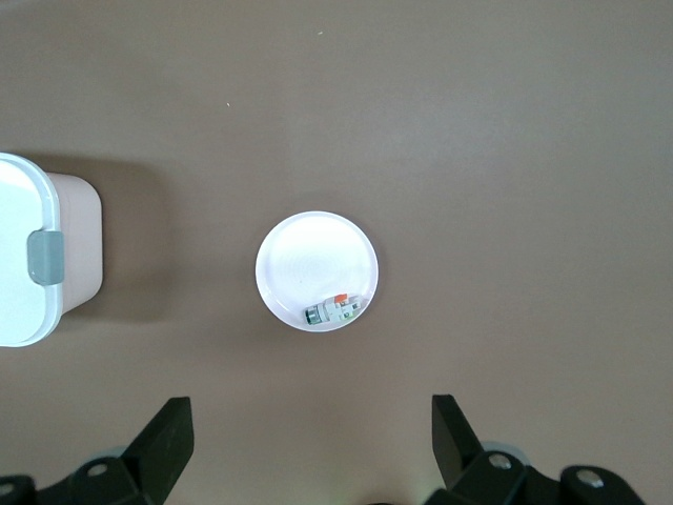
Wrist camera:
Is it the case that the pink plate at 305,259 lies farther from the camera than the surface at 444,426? yes
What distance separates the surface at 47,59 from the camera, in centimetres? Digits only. 59.3
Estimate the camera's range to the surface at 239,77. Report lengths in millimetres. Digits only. 588
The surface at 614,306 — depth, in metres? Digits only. 0.620
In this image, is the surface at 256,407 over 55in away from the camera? no
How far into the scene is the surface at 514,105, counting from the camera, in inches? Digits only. 22.9
